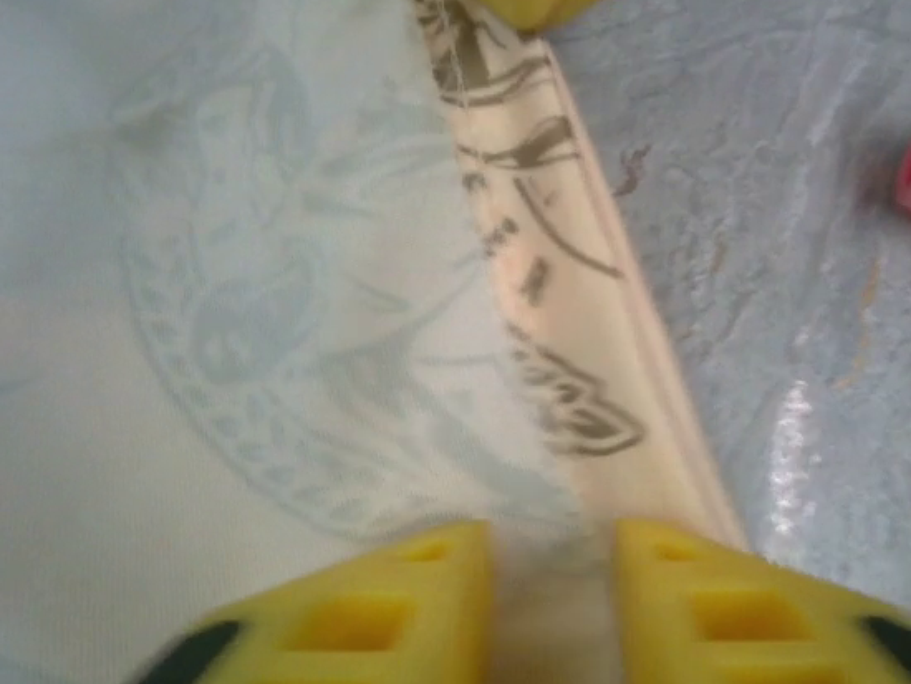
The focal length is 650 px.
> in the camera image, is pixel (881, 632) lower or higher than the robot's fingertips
Lower
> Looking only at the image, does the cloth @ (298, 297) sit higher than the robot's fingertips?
Yep
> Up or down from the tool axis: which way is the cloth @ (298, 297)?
Up
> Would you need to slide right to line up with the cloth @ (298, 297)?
Nope
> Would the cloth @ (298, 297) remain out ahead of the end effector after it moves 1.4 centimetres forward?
Yep
